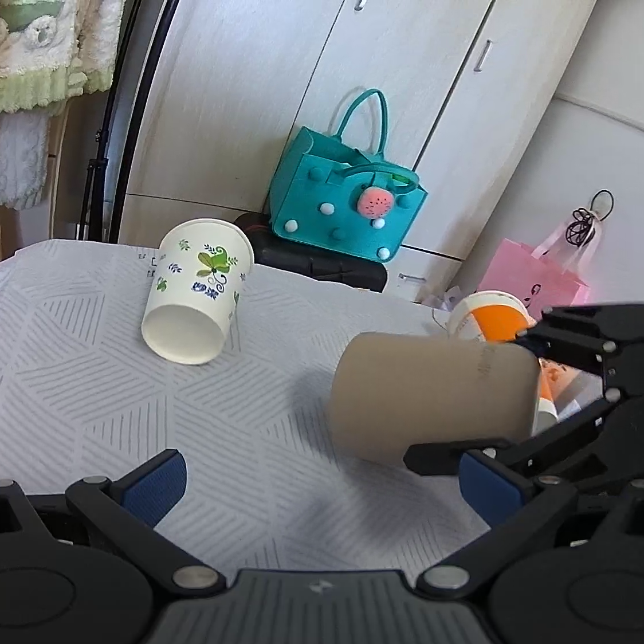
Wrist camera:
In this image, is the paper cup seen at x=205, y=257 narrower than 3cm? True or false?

false

